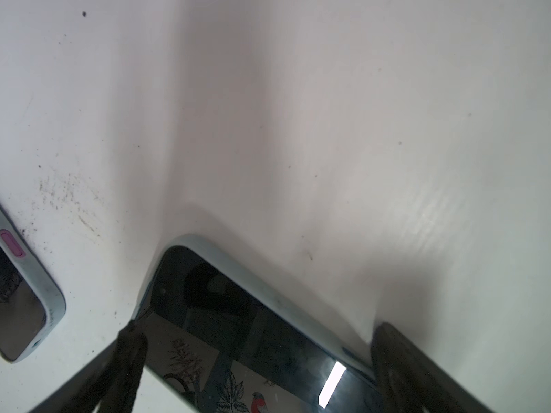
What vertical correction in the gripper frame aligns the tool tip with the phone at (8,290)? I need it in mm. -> 25 down
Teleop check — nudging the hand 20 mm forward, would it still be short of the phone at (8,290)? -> Yes.
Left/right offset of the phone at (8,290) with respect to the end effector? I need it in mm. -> 159 left
